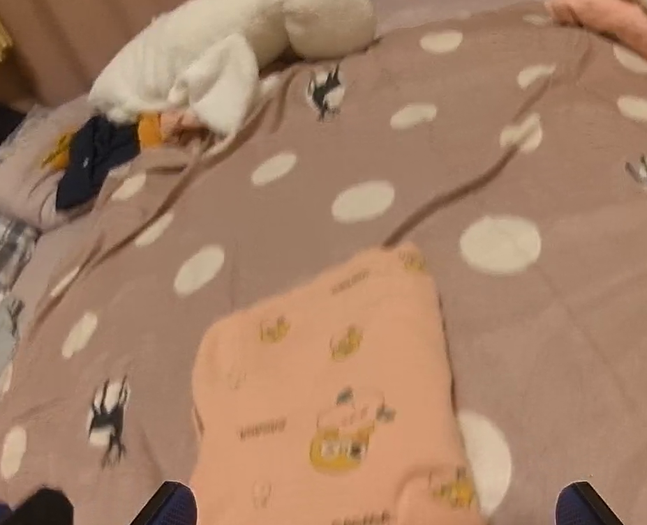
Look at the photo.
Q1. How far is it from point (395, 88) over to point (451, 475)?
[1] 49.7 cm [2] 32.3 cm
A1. 1

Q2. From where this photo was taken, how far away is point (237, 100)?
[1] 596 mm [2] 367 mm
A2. 1

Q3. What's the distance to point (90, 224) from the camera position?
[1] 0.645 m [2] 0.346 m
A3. 1

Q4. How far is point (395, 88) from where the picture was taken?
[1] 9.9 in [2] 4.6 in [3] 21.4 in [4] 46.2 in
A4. 3

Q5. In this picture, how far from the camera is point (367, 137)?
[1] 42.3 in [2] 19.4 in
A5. 2

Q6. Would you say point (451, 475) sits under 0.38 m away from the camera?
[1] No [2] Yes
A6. 2

